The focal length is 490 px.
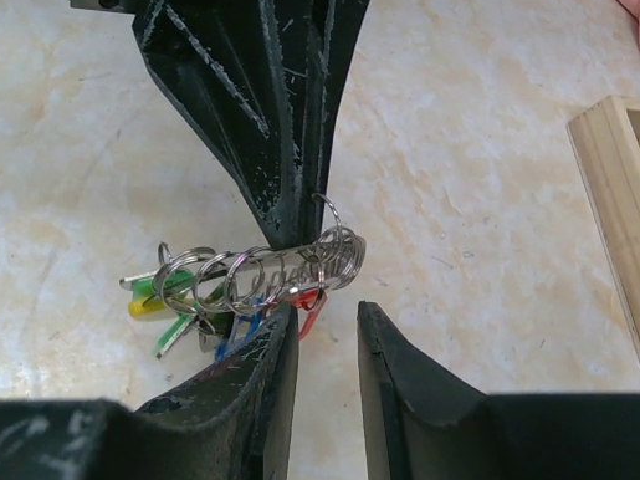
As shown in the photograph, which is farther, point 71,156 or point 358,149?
point 358,149

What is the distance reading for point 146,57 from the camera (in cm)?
15.7

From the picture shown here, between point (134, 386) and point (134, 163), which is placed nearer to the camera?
point (134, 386)

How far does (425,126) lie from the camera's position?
0.40 m

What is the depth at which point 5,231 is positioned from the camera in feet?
0.87

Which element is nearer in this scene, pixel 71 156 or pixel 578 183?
pixel 71 156

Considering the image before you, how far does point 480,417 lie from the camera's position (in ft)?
0.13

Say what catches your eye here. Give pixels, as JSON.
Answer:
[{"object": "keyring", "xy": [262, 270]}, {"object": "red tag", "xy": [308, 305]}]

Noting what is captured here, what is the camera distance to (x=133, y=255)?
28.5cm

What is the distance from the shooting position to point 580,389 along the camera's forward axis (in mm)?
368

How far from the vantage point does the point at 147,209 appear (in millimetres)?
296

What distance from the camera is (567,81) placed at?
1.592 feet

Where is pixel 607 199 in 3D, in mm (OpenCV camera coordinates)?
(258, -36, 423)

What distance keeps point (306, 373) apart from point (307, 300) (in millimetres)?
147

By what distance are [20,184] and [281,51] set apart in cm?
21.7

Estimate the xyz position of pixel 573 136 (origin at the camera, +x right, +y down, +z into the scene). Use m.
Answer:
(0.244, -0.100, 0.455)

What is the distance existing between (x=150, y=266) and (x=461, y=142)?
0.27 metres

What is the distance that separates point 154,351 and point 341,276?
5.84 inches
